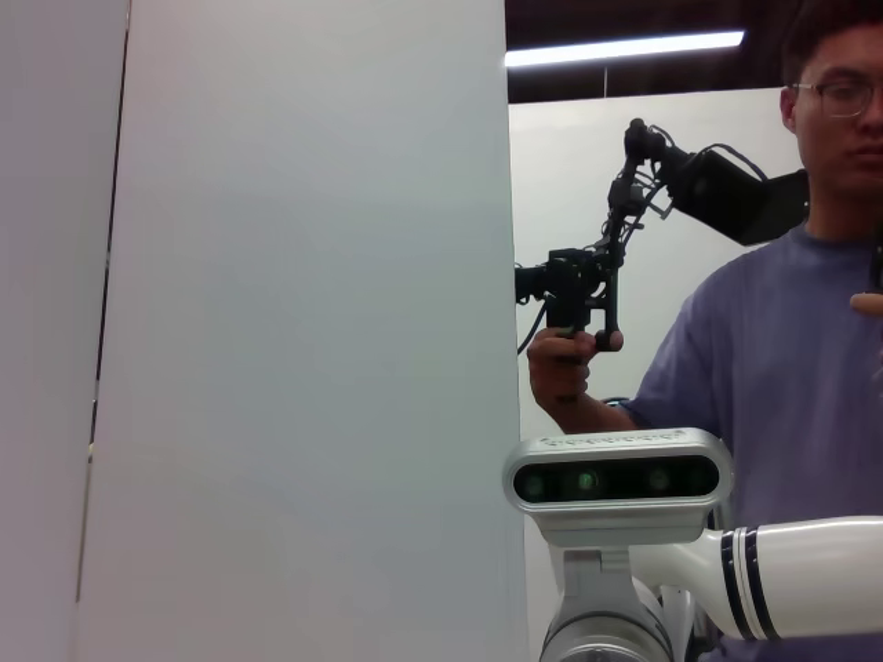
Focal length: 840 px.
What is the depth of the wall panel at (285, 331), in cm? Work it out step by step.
Actual size ≈ 39.1 cm
Endpoints: (105, 331), (515, 331)
Size in the image = 515 - 105 = 410 px
Distance from the camera = focal length * actual size / size in the image = 840 * 39.1 / 410 = 80.1 cm
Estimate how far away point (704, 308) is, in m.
1.105
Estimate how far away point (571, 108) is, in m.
3.981
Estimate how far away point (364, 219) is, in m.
0.837
